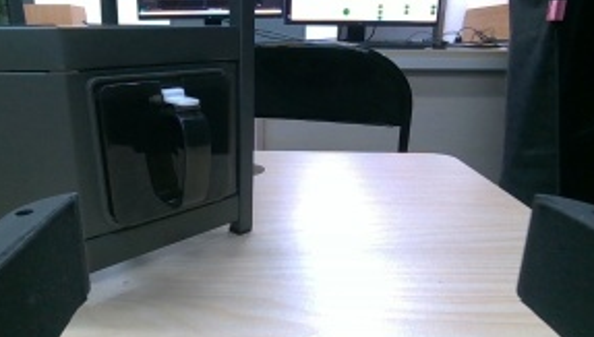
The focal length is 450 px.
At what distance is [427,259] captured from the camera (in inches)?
12.99

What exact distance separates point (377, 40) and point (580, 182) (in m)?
0.94

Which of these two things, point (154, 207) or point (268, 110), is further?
point (268, 110)

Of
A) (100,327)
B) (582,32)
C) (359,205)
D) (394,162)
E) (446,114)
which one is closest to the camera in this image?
(100,327)

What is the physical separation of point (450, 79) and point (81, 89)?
1.54m

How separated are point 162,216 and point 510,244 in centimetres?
26.2

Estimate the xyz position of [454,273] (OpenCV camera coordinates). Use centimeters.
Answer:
(10.5, 7.1, 31.1)

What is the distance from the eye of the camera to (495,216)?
422mm

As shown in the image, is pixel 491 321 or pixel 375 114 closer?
pixel 491 321

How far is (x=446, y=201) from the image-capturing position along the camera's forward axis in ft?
1.51

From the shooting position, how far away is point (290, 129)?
59.58 inches

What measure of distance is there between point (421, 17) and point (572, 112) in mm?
726

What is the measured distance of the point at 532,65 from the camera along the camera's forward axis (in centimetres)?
128.9

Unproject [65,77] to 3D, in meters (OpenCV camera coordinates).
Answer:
(-0.120, -0.047, 0.224)

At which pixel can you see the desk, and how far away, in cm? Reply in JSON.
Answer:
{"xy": [340, 242], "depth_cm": 35.3}

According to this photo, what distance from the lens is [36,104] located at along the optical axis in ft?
0.75

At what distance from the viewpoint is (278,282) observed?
28.9cm

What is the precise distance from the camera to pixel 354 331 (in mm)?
241
